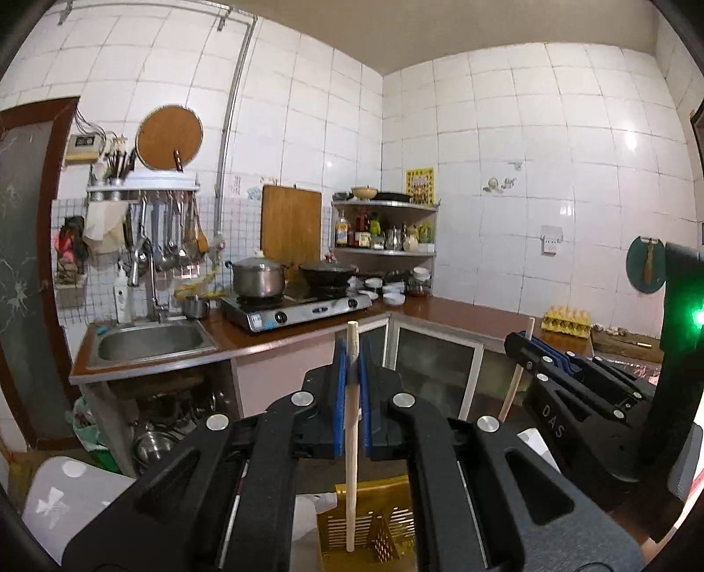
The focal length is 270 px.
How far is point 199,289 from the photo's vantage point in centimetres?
123.6

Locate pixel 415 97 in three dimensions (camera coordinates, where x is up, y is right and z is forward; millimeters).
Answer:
(1524, 526, 1853)

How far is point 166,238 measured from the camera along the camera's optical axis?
107.9 centimetres

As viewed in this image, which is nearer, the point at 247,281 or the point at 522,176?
the point at 247,281

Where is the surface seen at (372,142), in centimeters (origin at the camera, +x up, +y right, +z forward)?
(114.9, 17.5, 206.6)

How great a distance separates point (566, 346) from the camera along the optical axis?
36.39 inches

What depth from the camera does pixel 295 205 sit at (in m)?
1.62

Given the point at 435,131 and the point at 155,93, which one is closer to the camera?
the point at 155,93

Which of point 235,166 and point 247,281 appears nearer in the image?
point 247,281

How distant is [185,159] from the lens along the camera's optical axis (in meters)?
1.10

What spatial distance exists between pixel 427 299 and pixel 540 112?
1566 millimetres

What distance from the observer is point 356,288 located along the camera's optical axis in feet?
6.38

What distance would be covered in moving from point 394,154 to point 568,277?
5.341ft

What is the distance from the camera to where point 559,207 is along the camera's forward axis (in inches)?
49.16

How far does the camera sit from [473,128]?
5.161 ft

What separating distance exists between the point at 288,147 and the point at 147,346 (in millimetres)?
1371

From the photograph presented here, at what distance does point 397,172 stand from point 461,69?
3.496 ft

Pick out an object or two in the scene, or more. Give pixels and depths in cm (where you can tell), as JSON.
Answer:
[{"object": "yellow slotted holder", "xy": [387, 528]}, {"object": "wooden chopstick", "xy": [351, 462], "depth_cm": 12.2}]
